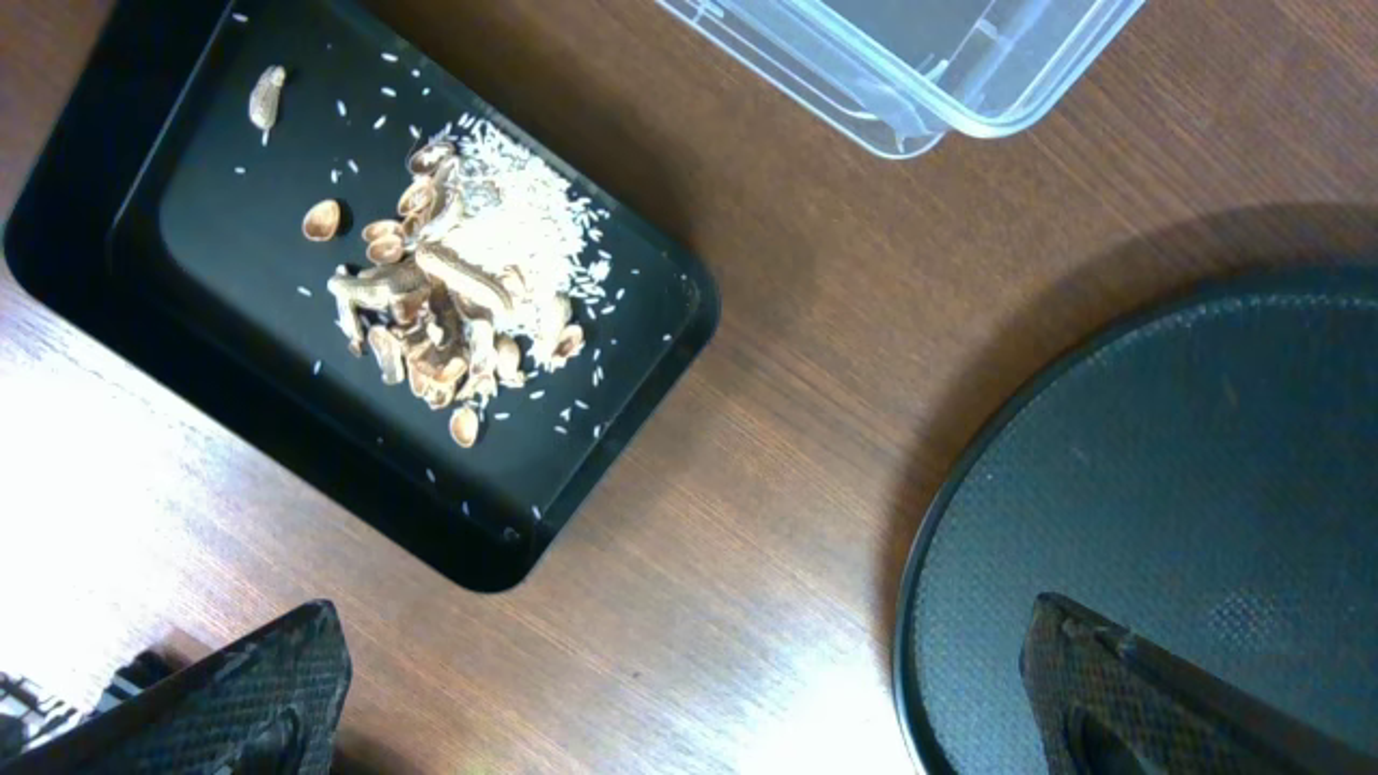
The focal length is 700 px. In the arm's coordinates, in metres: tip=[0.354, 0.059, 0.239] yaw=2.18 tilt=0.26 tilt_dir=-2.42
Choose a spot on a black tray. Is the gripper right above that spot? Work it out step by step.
Black tray: at (160, 250)
Where the gripper would land: (704, 357)
Offset right in the picture ≈ -0.265 m
Offset up in the picture ≈ 0.048 m
Picture right, in the arm's axes = (cos(yaw), sin(yaw)) = (cos(2.18), sin(2.18)) = (-0.572, 0.820)
Picture up, in the arm's axes = (-sin(yaw), cos(yaw)) = (-0.820, -0.572)
Move = offset right × picture right + offset up × picture up = -0.265 × (-0.572, 0.820) + 0.048 × (-0.820, -0.572) = (0.112, -0.245) m
Target = tip + move = (0.354, 0.059) + (0.112, -0.245) = (0.466, -0.186) m
Distance to move = √(0.112² + (-0.245)²) = 0.269 m
Lined up (within 0.02 m)? 0.269 ≥ 0.02, so no
